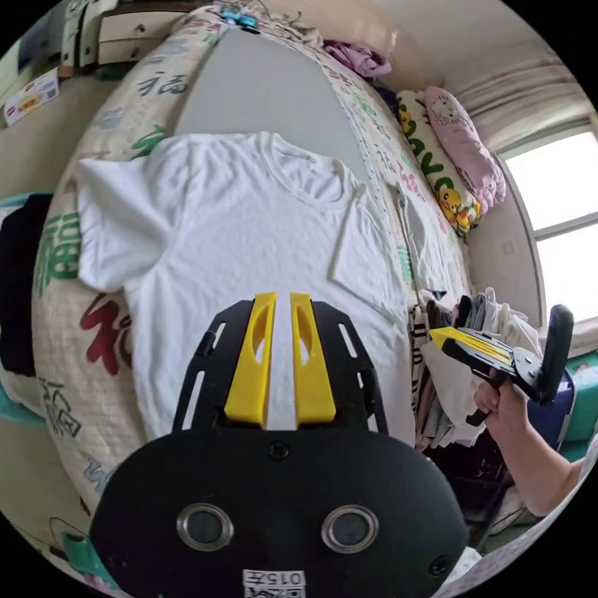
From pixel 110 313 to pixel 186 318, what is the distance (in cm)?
8.4

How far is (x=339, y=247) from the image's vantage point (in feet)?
1.056

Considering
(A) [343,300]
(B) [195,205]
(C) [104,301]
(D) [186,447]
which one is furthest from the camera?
(A) [343,300]

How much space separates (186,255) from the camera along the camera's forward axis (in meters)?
0.191

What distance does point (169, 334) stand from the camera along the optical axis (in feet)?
0.558

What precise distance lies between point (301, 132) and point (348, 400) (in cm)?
46.2

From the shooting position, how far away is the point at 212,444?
46mm

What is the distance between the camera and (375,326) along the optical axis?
1.127ft

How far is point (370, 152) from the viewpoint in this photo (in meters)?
0.501

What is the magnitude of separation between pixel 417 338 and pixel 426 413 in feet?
0.637

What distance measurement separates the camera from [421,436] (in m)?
0.398

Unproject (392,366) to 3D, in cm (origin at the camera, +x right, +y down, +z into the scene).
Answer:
(18.0, 12.9, 35.9)

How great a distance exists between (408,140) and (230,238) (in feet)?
4.246

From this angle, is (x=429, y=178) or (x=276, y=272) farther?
(x=429, y=178)

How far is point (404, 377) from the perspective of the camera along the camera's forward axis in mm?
376

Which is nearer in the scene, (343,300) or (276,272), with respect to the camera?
(276,272)

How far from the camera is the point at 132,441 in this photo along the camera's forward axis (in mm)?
134

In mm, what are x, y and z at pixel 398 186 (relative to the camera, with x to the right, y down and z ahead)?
(298, -325, 508)

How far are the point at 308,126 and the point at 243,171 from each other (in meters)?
0.249

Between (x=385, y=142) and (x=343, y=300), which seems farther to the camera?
(x=385, y=142)

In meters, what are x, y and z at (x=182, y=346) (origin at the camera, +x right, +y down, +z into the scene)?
(-0.112, 0.047, 0.174)

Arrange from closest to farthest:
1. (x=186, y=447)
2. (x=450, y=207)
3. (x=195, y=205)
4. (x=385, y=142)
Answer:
1. (x=186, y=447)
2. (x=195, y=205)
3. (x=385, y=142)
4. (x=450, y=207)

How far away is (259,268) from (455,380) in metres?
0.464
